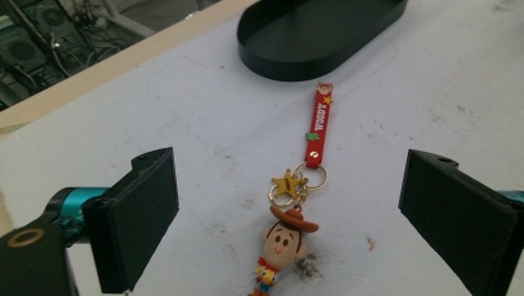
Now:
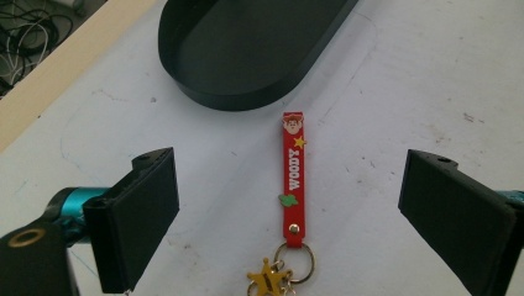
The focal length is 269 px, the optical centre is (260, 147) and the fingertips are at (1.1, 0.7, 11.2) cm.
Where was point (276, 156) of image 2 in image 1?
[307, 110]
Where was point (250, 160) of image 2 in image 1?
[287, 111]
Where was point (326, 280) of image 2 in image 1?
[334, 195]
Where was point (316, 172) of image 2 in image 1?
[337, 125]
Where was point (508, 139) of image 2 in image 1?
[491, 126]
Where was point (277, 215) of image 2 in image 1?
[302, 146]
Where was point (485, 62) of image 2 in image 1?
[477, 77]
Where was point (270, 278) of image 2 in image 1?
[289, 181]
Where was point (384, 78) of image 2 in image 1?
[398, 76]
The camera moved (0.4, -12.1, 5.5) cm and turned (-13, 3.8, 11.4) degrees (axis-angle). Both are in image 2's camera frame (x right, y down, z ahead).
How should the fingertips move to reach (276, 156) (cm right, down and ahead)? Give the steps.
Same point in image 1: (307, 110)
Lens distortion: small
With the camera's turn undone = (307, 110) rotated by (13, -3.8, -11.4) degrees = (276, 38)
Parallax in y = 38 - 156 = -118 px
Pixels from centre = 38 - 147 = -109 px
Depth = (focal length * move down - pixels from centre * move ahead) / parallax = (269 * (-12.1) - (-109) * 5.5) / (-118) = (-3254.9 - (-599.5)) / (-118) = -2655.4 / (-118) = 22.5 cm
Right of the camera = (x - centre x) * depth / focal length = (276 - 260) * 22.5 / 269 = 1.3 cm
Down from the camera = (y - centre y) * depth / focal length = (156 - 147) * 22.5 / 269 = 0.8 cm
Offset = (right, down, depth) - fingertips = (1.3, 0.8, 22.5) - (1.1, 0.7, 11.2) = (0.2, 0.1, 11.3) cm
Between the fingers? no
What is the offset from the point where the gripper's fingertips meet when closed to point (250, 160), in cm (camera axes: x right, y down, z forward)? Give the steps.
Same point in image 1: (287, 111)
Lens distortion: small
With the camera's turn undone = (287, 111) rotated by (13, -3.8, -11.4) degrees = (256, 43)
Parallax in y = 43 - 160 = -117 px
Pixels from centre = 43 - 147 = -104 px
Depth = (focal length * move down - pixels from centre * move ahead) / parallax = (269 * (-12.1) - (-104) * 5.5) / (-117) = (-3254.9 - (-572)) / (-117) = -2682.9 / (-117) = 22.9 cm
Right of the camera = (x - centre x) * depth / focal length = (250 - 260) * 22.9 / 269 = -0.9 cm
Down from the camera = (y - centre y) * depth / focal length = (160 - 147) * 22.9 / 269 = 1.1 cm
Offset = (right, down, depth) - fingertips = (-0.9, 1.1, 22.9) - (1.1, 0.7, 11.2) = (-2.0, 0.4, 11.7) cm
Between the fingers? no
